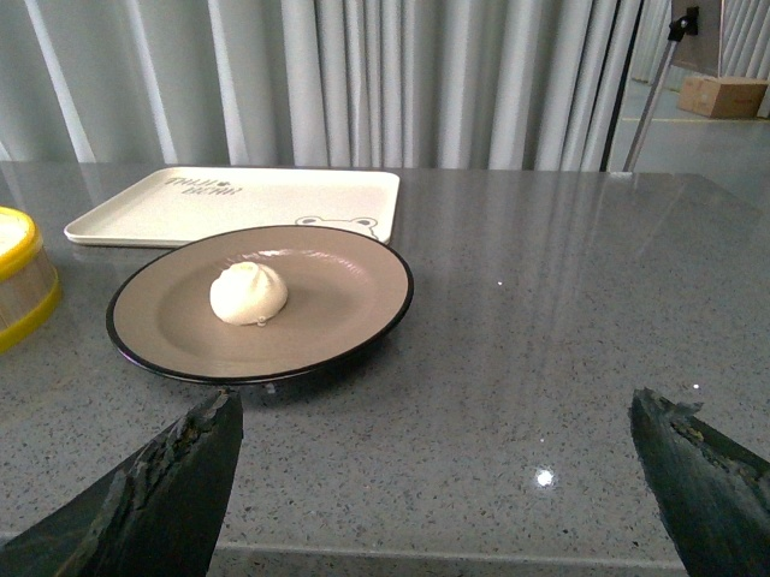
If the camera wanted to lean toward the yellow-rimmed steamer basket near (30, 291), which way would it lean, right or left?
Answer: left
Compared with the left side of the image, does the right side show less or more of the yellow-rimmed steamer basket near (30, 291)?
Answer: less
